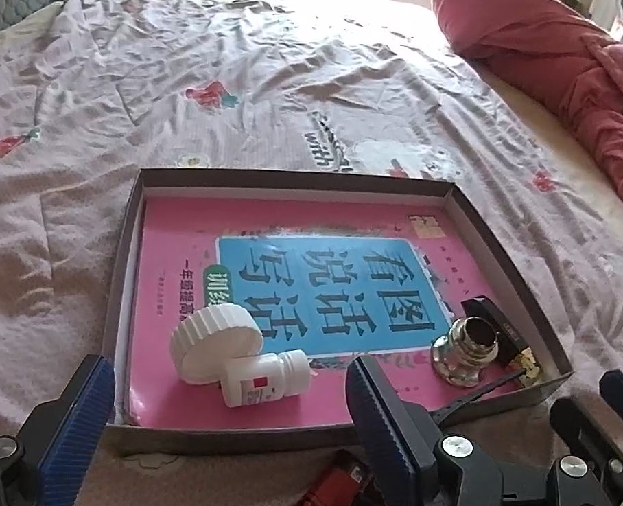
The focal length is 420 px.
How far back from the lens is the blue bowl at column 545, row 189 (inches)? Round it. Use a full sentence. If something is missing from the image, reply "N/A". N/A
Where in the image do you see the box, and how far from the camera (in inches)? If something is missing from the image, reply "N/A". column 131, row 261, 11 inches
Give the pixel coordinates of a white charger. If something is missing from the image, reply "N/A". N/A
